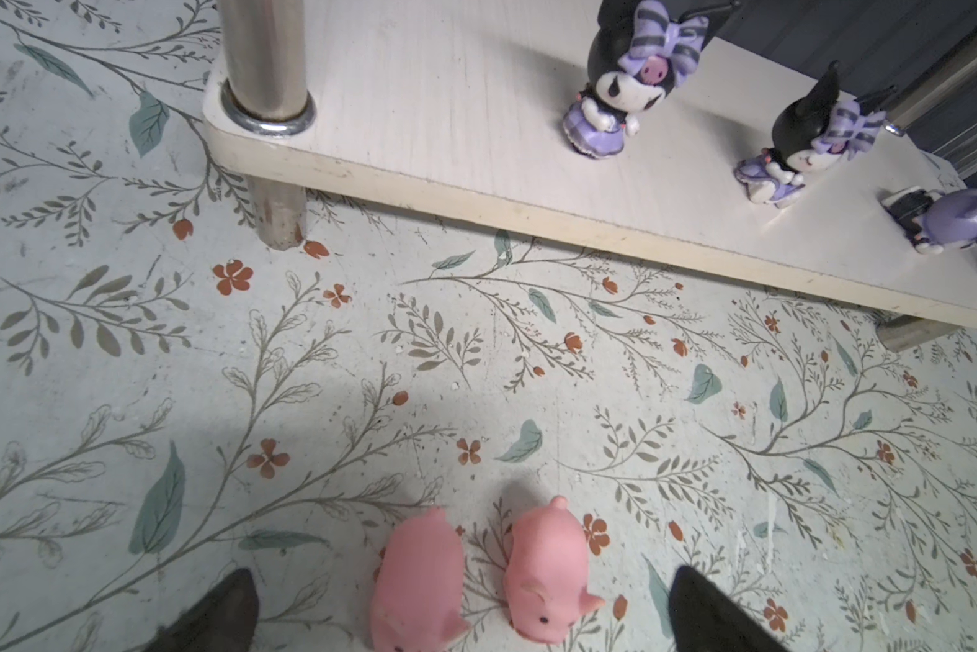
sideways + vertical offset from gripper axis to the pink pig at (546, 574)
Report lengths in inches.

Right by 1.3 inches, then down by 2.0 inches.

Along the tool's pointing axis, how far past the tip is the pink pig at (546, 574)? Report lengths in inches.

1.7 inches.

